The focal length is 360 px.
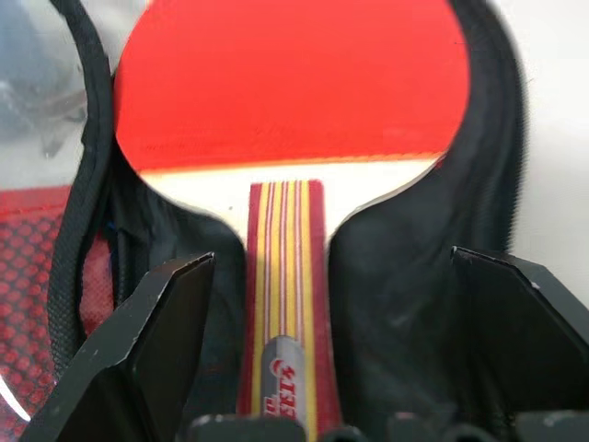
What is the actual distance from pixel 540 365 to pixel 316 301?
0.172 feet

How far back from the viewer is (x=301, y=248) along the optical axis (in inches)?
4.37

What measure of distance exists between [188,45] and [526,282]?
144mm

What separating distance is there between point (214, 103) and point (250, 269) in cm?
6.9

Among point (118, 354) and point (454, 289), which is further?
point (454, 289)

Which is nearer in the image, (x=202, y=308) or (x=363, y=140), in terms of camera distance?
(x=202, y=308)

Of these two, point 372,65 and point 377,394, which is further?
point 372,65

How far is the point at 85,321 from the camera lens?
0.112 meters

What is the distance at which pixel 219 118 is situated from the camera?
0.446ft

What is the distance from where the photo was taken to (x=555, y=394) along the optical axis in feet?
0.215

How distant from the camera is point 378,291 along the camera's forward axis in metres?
0.111

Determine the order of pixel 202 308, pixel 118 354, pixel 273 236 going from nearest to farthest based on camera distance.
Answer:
pixel 118 354 < pixel 202 308 < pixel 273 236

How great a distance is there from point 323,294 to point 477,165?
0.253 feet

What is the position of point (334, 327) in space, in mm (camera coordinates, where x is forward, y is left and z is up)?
(105, -13, -31)

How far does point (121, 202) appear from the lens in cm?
13.0

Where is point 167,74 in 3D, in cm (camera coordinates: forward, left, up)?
(14.4, 4.9, 5.9)

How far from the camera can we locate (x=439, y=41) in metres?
0.137

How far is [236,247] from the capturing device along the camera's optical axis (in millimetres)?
114

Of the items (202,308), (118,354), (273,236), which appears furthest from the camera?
(273,236)

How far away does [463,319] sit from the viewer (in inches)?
3.88

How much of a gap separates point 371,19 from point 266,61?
45 mm

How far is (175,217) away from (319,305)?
0.061 metres

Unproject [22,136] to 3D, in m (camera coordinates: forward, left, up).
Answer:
(0.141, 0.105, 0.033)
